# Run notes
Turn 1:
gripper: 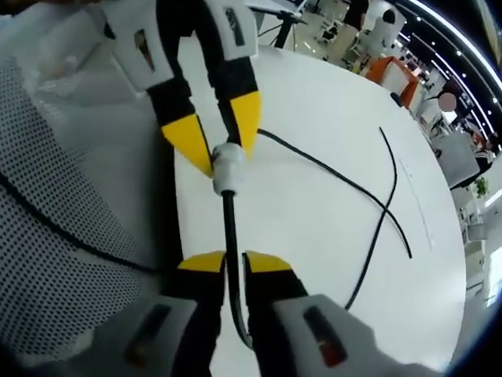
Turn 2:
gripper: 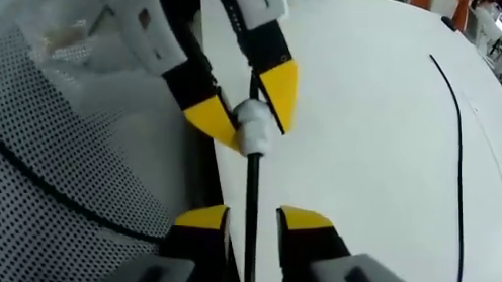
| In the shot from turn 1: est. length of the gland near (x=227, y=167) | 31 millimetres |
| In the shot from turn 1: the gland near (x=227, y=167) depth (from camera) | 117 millimetres |
